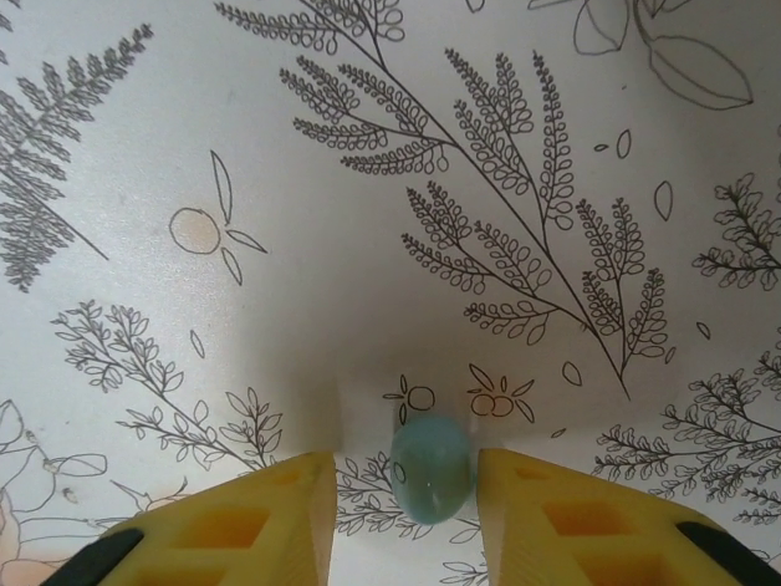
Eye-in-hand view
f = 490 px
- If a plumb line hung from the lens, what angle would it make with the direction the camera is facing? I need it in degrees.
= 22
